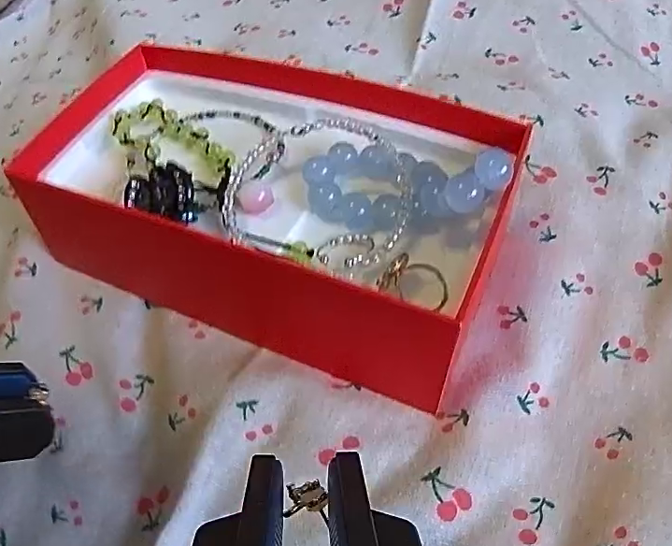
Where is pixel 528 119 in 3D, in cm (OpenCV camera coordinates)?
(9.2, -7.4, 25.8)

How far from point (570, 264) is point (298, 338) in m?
0.114

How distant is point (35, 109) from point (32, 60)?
0.360 feet

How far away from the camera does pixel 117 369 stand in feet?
0.678

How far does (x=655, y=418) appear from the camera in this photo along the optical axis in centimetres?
17.4

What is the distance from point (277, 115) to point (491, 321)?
4.67 inches

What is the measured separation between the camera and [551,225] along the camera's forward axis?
231mm

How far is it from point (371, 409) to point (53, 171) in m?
0.157

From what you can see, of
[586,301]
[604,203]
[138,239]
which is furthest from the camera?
[604,203]

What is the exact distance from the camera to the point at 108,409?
7.78 inches

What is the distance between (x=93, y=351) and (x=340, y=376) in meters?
0.098

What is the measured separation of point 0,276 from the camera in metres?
0.237

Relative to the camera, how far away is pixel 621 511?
155 millimetres

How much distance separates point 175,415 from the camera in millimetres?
194

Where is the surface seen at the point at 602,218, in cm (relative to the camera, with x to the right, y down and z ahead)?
(11.4, -2.5, 22.8)

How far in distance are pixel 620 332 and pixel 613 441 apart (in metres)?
0.045

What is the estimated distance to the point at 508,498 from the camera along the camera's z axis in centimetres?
16.6

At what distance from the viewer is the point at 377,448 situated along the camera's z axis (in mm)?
180

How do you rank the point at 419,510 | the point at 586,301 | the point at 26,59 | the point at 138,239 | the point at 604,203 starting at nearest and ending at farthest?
the point at 419,510 < the point at 138,239 < the point at 586,301 < the point at 604,203 < the point at 26,59

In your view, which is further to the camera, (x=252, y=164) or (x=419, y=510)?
(x=252, y=164)

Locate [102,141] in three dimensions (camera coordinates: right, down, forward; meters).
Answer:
(-0.099, -0.058, 0.227)

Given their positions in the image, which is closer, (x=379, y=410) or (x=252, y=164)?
(x=379, y=410)

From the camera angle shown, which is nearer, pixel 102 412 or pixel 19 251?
pixel 102 412
